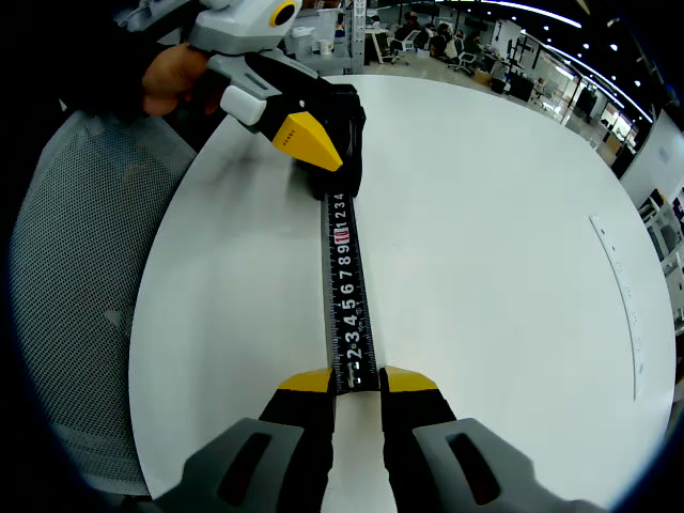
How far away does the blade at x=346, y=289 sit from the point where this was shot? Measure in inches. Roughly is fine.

5in

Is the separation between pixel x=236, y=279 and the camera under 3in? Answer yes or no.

No

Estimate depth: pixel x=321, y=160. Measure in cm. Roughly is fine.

14cm

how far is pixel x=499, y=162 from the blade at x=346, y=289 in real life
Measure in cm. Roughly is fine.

26cm

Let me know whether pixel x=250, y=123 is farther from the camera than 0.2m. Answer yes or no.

No

